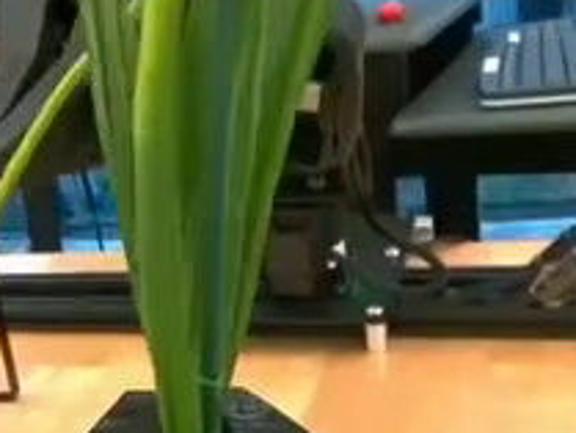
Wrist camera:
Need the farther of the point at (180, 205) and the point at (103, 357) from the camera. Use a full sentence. Given the point at (180, 205) and the point at (103, 357), the farther one from the lens is the point at (103, 357).
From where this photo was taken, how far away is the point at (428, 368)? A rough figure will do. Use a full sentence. The z-distance from the camera to the point at (428, 368) is 22 in.
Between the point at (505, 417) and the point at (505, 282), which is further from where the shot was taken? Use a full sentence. Between the point at (505, 282) and the point at (505, 417), the object deeper in the scene is the point at (505, 282).
